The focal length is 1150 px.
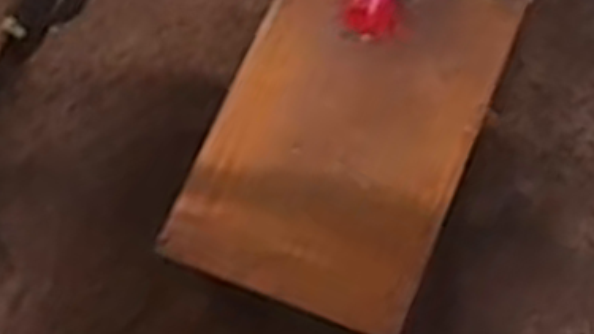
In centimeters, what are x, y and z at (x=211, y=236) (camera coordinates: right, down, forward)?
(-8.9, 7.3, 121.6)

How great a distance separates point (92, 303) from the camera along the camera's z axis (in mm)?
1474

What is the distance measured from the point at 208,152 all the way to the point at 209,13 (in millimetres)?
437

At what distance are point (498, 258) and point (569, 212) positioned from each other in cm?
10.9

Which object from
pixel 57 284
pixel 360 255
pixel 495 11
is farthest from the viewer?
pixel 57 284

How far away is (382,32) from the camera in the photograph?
1.302 metres

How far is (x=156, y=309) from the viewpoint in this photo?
4.855ft

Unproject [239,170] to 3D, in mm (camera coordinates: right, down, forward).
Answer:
(-60, 3, 1237)

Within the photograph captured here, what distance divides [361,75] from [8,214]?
50.8 cm

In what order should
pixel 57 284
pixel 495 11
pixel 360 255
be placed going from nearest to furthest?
1. pixel 360 255
2. pixel 495 11
3. pixel 57 284

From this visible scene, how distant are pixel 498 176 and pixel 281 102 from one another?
35.9cm

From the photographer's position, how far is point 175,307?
1479 mm

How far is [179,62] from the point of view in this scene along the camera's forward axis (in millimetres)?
1616

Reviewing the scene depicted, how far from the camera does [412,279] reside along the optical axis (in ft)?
3.896

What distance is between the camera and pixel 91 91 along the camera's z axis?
1.590m

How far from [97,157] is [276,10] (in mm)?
356

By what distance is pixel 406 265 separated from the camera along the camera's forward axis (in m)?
1.193

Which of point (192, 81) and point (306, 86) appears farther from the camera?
point (192, 81)

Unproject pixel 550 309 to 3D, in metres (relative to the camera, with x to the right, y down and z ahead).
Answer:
(0.309, 0.175, 1.390)

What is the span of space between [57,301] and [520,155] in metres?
0.617

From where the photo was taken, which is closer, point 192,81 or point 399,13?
point 399,13

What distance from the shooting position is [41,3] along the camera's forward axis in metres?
1.577

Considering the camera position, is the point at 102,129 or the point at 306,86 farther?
the point at 102,129
